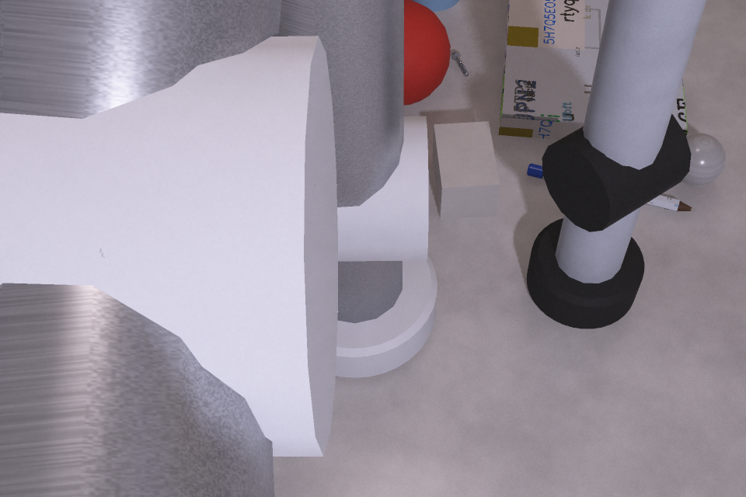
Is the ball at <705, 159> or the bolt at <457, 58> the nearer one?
the ball
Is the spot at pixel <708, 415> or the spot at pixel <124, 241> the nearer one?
the spot at pixel <124, 241>
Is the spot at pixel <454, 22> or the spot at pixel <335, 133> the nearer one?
the spot at pixel <335, 133>
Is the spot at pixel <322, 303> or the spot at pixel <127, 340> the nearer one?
the spot at pixel <127, 340>
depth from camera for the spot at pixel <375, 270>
20.6 inches
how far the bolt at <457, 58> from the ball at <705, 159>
8.6 inches
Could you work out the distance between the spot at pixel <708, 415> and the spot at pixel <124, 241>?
19.6 inches
